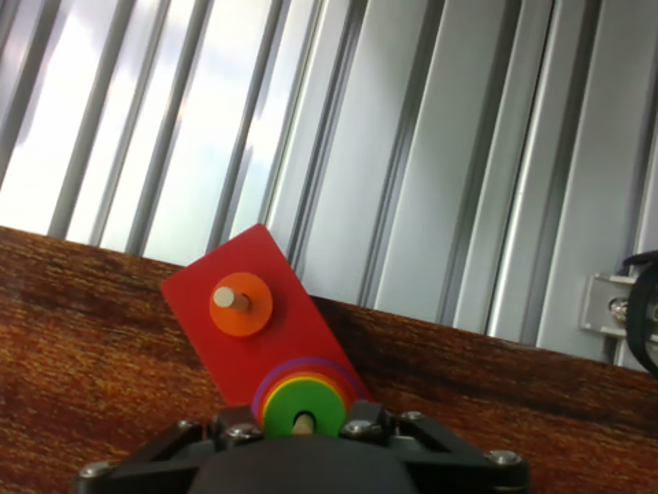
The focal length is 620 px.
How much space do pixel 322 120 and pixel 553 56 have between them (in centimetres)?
12.4

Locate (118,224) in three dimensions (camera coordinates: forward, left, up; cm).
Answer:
(31.0, 10.6, 1.1)

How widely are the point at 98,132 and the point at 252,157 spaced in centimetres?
8.1

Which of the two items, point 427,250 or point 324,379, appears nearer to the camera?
point 324,379

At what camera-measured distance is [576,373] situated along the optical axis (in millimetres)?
300

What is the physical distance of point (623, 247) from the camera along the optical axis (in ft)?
1.021

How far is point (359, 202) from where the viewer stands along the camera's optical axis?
0.312 meters

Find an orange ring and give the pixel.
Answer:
(240, 314)

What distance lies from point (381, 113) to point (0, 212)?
199 millimetres

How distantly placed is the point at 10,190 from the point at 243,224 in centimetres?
12.0

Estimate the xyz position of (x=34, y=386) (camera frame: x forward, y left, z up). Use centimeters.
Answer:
(29.6, 14.1, -6.7)

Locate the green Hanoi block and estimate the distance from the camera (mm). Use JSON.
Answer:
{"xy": [307, 398], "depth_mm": 253}

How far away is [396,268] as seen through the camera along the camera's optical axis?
0.307m

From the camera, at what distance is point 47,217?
0.309 meters

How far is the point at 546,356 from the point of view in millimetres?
300

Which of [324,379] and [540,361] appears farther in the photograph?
[540,361]

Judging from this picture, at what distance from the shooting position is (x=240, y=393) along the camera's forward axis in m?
0.284

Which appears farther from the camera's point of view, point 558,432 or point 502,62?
point 502,62

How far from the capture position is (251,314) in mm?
281
